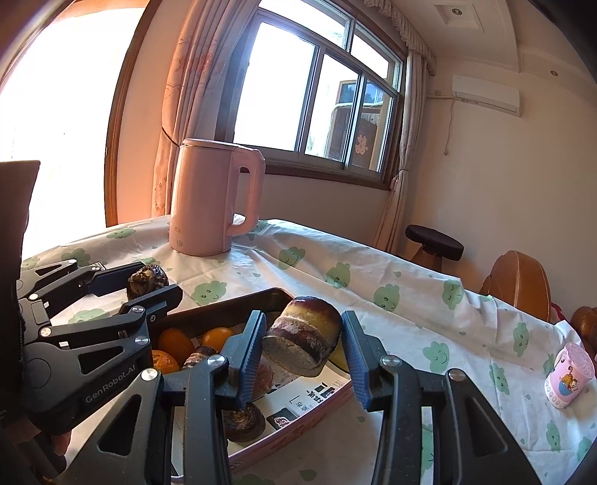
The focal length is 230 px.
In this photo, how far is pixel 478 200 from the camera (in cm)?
173.1

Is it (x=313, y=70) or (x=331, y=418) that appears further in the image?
(x=313, y=70)

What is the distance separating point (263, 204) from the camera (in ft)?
4.37

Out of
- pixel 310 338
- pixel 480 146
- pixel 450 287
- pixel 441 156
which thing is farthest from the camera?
pixel 441 156

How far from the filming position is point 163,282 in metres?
0.15

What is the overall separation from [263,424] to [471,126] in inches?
107.97

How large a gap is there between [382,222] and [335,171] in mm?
884

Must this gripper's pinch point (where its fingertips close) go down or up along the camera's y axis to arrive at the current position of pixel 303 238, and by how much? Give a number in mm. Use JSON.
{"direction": "up", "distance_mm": 71}

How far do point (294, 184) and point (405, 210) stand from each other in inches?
60.44

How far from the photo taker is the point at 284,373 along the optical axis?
0.699 feet

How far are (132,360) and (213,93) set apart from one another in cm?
111.4

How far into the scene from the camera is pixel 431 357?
0.26 metres

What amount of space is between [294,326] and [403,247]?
2.43 m

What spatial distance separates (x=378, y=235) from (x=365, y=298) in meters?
2.05

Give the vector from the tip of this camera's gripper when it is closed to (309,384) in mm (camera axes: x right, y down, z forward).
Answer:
(7, 91, 74)

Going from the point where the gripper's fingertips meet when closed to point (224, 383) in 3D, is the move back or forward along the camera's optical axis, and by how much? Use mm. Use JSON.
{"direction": "back", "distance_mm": 60}

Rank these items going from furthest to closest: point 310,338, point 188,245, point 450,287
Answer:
point 188,245
point 450,287
point 310,338

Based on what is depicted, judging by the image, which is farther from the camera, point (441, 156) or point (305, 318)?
point (441, 156)

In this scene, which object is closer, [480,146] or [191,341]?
[191,341]

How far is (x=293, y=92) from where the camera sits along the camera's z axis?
121.3 cm

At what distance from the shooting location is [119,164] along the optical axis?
0.71 m

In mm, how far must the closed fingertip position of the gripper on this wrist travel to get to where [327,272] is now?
280

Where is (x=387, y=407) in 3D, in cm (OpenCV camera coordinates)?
(2.9, 5.1, 6.1)

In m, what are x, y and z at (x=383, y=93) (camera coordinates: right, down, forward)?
(0.820, -1.629, 1.746)

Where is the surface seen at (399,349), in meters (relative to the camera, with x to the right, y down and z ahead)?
(0.133, 0.124, 0.270)

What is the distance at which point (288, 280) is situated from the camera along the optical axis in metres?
0.38

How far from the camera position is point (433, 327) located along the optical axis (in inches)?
12.26
